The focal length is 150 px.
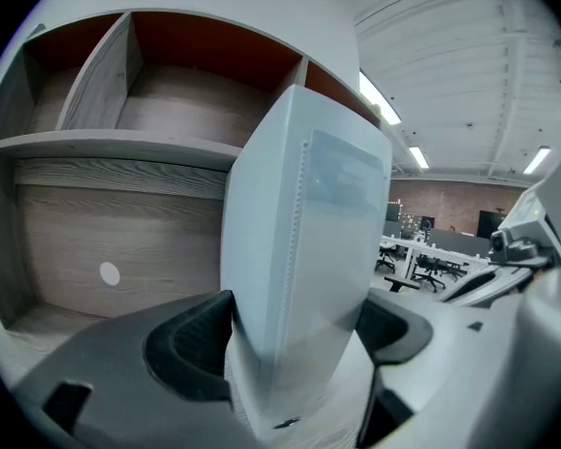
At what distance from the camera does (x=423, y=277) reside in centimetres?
201.2

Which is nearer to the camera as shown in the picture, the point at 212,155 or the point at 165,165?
the point at 212,155

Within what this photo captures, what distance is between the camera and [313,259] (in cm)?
5.5

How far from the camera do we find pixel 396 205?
6.255 ft

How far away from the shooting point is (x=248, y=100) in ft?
0.855

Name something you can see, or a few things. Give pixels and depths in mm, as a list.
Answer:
- pack (302,254): 53 mm

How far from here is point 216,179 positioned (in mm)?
253

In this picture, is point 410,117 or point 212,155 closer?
point 212,155

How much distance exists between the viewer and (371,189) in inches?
2.37

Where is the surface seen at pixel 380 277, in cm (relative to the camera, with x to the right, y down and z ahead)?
(175.7, 96.6, 219.1)

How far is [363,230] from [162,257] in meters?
0.332

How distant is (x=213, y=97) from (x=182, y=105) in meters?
0.064

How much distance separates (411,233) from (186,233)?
8.832 feet

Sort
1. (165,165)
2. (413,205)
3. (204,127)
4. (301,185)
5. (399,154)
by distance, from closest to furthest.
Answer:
(301,185) < (165,165) < (204,127) < (399,154) < (413,205)

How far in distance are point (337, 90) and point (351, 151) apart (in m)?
0.321

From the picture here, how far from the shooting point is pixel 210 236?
0.929 ft

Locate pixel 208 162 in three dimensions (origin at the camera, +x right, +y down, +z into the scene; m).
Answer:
(-0.107, -0.091, 0.196)

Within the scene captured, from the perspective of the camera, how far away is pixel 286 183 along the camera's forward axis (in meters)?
0.048
